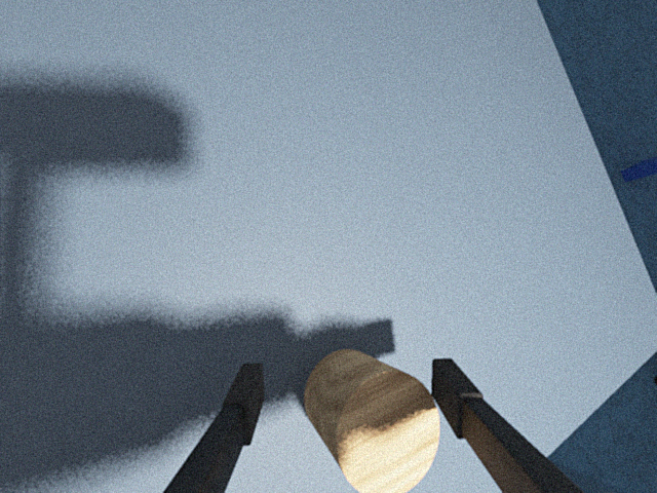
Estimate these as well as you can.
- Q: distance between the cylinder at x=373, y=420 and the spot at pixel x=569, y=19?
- About 272.8 centimetres.
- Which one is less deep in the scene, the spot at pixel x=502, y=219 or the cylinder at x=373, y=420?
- The cylinder at x=373, y=420.
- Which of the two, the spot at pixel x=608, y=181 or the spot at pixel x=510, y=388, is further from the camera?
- The spot at pixel x=608, y=181.
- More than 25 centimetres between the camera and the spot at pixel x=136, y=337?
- No.
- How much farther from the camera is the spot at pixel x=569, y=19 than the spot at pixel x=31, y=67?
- About 172.9 centimetres.
